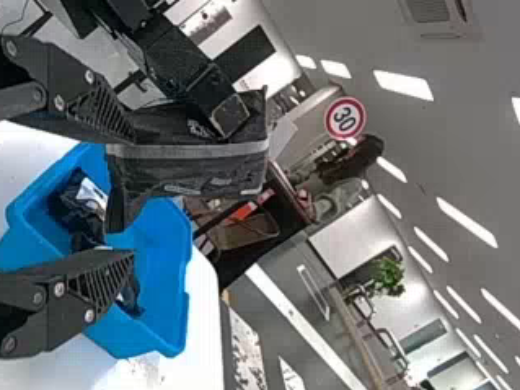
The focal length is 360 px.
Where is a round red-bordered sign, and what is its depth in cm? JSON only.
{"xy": [346, 113], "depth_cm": 357.9}
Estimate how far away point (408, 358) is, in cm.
670.2
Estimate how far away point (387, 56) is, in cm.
394.2
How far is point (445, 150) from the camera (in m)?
4.039
